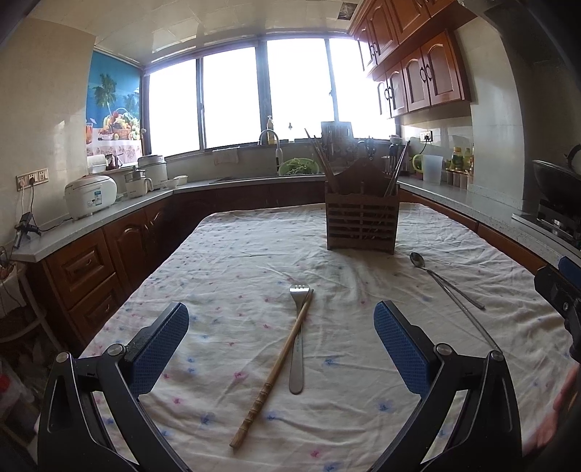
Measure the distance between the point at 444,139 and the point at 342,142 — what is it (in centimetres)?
83.0

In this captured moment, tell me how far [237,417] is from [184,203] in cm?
154.4

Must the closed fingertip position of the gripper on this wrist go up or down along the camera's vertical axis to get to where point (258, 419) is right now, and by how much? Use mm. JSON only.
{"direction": "down", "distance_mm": 116}

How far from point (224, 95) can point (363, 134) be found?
1.441 metres

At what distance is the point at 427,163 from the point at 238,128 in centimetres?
171.7

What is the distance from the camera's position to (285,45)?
1650 millimetres

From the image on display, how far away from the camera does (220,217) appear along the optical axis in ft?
2.379

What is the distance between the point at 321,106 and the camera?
1.867 metres

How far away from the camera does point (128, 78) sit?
4.823ft

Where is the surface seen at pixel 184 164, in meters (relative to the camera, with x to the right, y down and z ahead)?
(-0.921, -0.713, 1.956)

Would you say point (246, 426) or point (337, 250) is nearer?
point (246, 426)

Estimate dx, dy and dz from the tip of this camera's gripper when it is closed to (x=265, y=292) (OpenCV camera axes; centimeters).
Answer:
(-2.0, 4.6, 19.7)

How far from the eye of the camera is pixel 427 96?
91.0 centimetres

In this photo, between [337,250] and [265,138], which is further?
[265,138]

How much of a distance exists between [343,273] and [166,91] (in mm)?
2593

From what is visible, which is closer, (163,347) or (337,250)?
(163,347)

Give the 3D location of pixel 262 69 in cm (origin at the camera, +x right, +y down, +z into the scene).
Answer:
(-16.8, -166.7, 175.4)

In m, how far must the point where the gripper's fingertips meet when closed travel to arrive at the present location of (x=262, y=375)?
0.113

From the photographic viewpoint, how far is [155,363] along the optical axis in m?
0.069

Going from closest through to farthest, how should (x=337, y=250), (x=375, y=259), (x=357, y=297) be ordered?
(x=357, y=297), (x=375, y=259), (x=337, y=250)

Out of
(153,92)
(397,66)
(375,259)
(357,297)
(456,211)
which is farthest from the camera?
(153,92)

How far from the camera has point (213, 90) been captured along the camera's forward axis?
186.5cm

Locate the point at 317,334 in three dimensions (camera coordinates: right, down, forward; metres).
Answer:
(0.043, 0.110, 0.237)

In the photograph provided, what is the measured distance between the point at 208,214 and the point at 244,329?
1.366 meters

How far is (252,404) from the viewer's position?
0.509 feet

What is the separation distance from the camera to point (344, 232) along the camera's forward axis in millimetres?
437

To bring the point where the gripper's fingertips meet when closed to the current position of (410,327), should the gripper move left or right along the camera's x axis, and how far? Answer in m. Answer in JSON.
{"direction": "right", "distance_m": 0.055}
